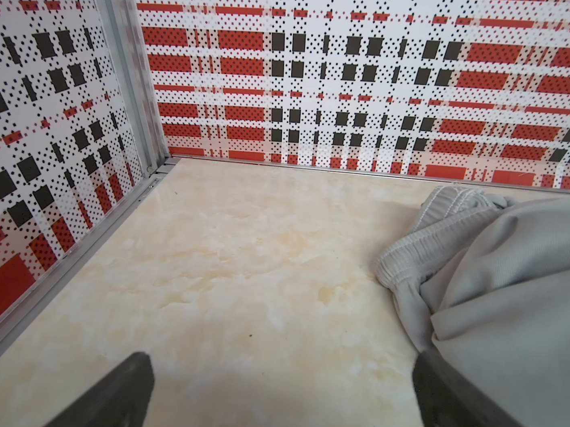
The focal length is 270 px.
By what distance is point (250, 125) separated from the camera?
0.478 m

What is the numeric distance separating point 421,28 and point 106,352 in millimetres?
502

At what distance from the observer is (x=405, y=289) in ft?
0.763

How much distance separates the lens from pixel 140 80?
422mm

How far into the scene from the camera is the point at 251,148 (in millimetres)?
503

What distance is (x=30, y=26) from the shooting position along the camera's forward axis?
0.280 meters

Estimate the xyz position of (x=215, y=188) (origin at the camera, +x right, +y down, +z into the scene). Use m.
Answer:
(-0.102, -0.035, 0.396)

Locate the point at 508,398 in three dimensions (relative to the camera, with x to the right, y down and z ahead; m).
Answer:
(0.123, 0.095, 0.151)

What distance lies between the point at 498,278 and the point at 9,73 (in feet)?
1.476

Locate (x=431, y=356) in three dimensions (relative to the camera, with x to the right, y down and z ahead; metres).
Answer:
(0.047, 0.043, 0.088)

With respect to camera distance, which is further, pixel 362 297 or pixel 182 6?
pixel 182 6

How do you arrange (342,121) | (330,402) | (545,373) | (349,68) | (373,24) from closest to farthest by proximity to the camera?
1. (545,373)
2. (330,402)
3. (373,24)
4. (349,68)
5. (342,121)

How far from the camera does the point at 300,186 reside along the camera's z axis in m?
0.410

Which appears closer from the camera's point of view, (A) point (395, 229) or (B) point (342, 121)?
(A) point (395, 229)

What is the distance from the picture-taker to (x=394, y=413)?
0.612ft

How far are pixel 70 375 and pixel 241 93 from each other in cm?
39.7

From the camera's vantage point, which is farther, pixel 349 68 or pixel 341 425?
pixel 349 68

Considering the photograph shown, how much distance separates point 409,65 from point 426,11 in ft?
0.204

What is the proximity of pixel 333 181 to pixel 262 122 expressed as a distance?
6.35 inches

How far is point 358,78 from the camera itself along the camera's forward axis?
0.422 m

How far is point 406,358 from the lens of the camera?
0.216 metres

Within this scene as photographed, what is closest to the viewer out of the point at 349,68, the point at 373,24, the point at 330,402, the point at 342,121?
the point at 330,402

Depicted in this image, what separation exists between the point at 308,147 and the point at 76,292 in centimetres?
38.5
